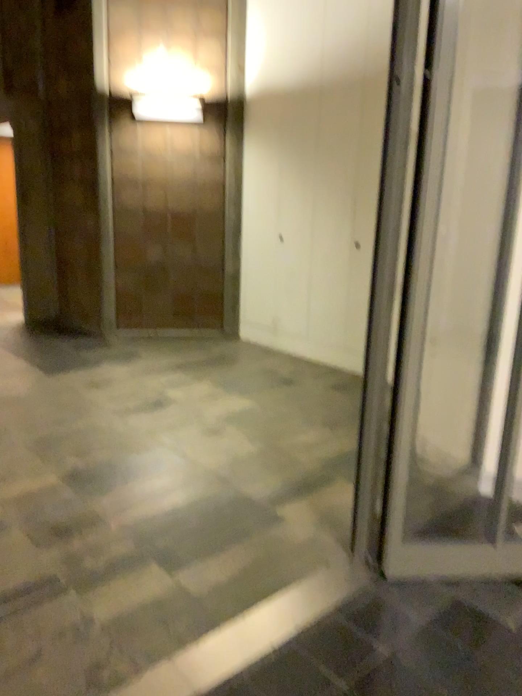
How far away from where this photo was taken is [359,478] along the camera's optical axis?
2.17m

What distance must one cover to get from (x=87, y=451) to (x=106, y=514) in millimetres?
668

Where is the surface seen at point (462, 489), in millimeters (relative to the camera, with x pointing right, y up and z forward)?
(921, -678, 2633)

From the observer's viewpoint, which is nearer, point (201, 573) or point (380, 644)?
point (380, 644)

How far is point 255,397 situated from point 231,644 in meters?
2.30

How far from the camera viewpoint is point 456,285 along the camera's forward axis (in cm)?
279

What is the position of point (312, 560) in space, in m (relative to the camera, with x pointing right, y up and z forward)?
(0.20, -0.84, 2.20)

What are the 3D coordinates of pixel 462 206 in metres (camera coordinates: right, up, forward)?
(0.90, 0.59, 2.57)

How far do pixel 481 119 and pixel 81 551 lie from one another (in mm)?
2449

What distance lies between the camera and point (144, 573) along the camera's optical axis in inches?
82.0

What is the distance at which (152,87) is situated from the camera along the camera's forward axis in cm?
480

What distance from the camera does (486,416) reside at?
6.71 ft

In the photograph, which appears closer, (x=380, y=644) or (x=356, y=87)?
(x=380, y=644)

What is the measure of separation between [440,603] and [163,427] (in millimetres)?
1904

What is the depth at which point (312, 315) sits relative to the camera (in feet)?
16.3

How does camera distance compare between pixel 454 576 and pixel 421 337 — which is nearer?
pixel 421 337

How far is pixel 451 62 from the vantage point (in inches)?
102

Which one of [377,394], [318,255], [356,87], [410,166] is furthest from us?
[318,255]

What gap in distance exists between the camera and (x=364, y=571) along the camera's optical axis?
2.15 metres

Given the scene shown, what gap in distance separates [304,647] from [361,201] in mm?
3320

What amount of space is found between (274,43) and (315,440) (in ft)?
11.2

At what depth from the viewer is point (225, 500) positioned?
2617mm

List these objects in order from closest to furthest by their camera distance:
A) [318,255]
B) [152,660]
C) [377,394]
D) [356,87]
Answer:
[152,660] → [377,394] → [356,87] → [318,255]
